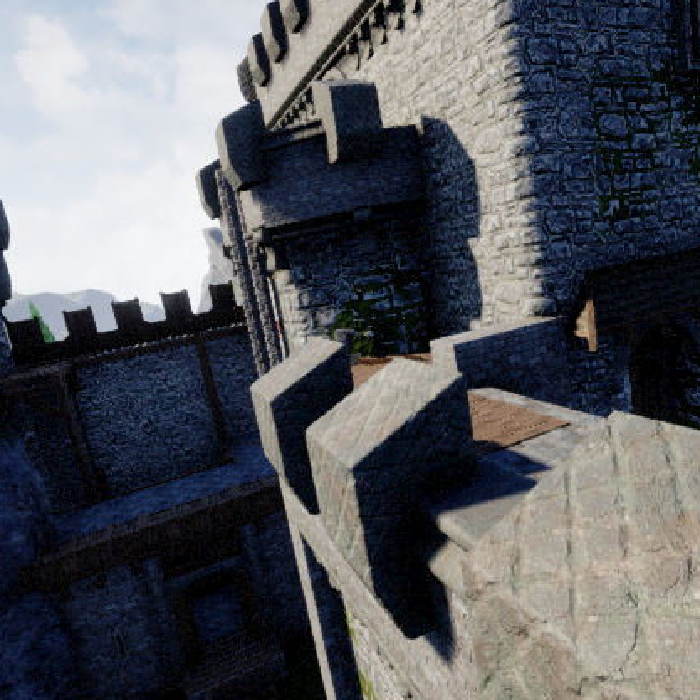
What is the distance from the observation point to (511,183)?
1225cm

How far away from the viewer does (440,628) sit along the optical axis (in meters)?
4.80

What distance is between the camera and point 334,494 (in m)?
5.10

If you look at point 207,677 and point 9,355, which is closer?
point 207,677

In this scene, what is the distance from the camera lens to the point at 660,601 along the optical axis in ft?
6.90

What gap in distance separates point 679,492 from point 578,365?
11.0m

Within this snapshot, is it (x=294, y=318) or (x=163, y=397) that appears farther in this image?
(x=163, y=397)

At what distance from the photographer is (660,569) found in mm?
2214

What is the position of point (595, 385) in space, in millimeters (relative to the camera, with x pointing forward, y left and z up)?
(12994, -6046, -871)

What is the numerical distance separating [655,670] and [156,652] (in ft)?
63.8

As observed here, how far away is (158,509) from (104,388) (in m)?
6.94

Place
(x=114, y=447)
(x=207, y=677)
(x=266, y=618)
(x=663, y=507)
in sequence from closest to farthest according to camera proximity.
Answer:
1. (x=663, y=507)
2. (x=207, y=677)
3. (x=266, y=618)
4. (x=114, y=447)

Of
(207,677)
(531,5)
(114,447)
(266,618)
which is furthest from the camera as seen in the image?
(114,447)

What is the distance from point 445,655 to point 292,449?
11.1 ft

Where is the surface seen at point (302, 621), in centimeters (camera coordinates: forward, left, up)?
(1944, 166, -986)

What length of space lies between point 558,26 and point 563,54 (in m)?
0.58

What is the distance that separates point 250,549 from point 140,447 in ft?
26.8

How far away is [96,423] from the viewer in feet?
74.9

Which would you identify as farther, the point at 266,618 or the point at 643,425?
the point at 266,618

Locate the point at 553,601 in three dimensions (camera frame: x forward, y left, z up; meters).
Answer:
(2.37, -0.92, -1.13)

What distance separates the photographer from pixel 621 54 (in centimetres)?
1230

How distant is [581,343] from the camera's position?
12714 mm

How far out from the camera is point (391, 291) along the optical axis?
1618cm
